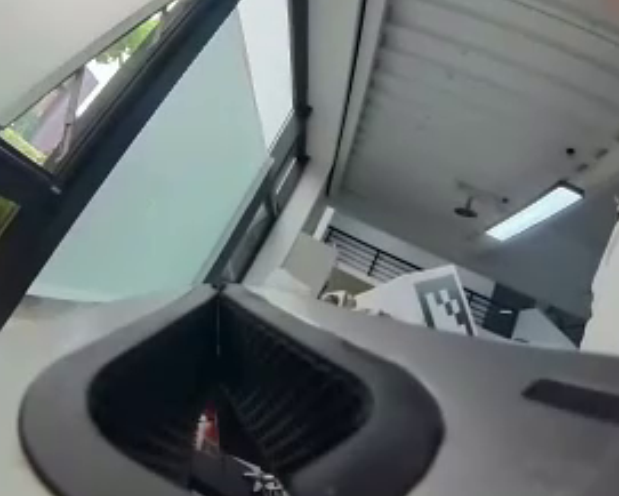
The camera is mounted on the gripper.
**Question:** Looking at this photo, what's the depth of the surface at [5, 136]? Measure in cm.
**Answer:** 69 cm

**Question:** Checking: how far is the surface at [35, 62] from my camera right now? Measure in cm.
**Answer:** 64 cm

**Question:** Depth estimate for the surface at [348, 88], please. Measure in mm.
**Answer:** 2254 mm

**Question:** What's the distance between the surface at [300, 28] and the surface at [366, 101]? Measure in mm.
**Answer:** 1117 mm

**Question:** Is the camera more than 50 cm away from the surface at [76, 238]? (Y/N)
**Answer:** Y

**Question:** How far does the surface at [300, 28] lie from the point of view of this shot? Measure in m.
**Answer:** 1.74 m

